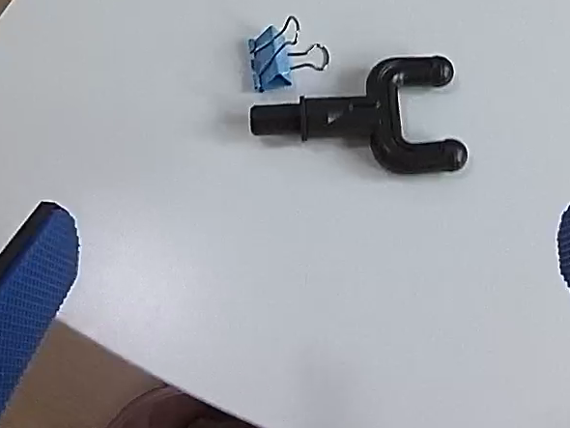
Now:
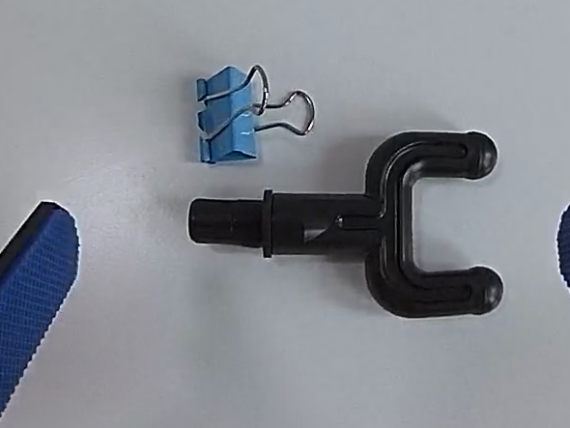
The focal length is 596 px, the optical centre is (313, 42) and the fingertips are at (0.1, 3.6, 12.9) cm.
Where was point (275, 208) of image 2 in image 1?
[308, 107]
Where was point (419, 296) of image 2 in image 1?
[409, 157]
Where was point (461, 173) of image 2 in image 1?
[429, 81]
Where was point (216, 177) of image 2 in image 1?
[265, 97]
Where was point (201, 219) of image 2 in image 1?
[258, 118]
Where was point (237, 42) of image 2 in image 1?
[271, 11]
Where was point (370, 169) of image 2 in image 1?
[368, 80]
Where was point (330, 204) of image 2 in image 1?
[344, 101]
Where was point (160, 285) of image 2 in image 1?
[227, 170]
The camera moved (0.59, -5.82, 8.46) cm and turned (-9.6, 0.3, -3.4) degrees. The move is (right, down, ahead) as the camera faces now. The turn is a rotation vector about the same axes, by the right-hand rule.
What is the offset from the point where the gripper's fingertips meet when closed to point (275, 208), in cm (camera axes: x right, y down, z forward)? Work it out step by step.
Match in image 1: (308, 107)
Lens distortion: small
Without the rotation = (308, 107) rotated by (9.6, -0.3, 3.4) degrees = (304, 6)
Parallax in y = 6 − 208 = -202 px
Pixels from centre = 6 − 42 = -36 px
Depth = (focal length × move down − pixels from centre × move ahead) / parallax = (596 × (-5.82) − (-36) × 8.46) / (-202) = (-3468.72 − (-304.56)) / (-202) = -3164.16 / (-202) = 15.7 cm
Right of the camera ≈ -1.0 cm
Down from the camera ≈ 4.5 cm
Offset = (right, down, depth) − fingertips = (-1.0, 4.5, 15.7) − (0.1, 3.6, 12.9) = (-1.1, 0.9, 2.8) cm
Is that point where the fingertips would close? no
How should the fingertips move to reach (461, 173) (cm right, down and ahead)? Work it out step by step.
Match in image 1: (429, 81)
Lens distortion: small
Without the rotation = (429, 81) rotated by (9.6, -0.3, 3.4) degrees = (426, -12)
Parallax in y = -12 − 173 = -185 px
Pixels from centre = -12 − 42 = -54 px
Depth = (focal length × move down − pixels from centre × move ahead) / parallax = (596 × (-5.82) − (-54) × 8.46) / (-185) = (-3468.72 − (-456.84)) / (-185) = -3011.88 / (-185) = 16.3 cm
Right of the camera ≈ 4.2 cm
Down from the camera ≈ 3.7 cm
Offset = (right, down, depth) − fingertips = (4.2, 3.7, 16.3) − (0.1, 3.6, 12.9) = (4.1, 0.1, 3.4) cm
Is that point where the fingertips would close? no
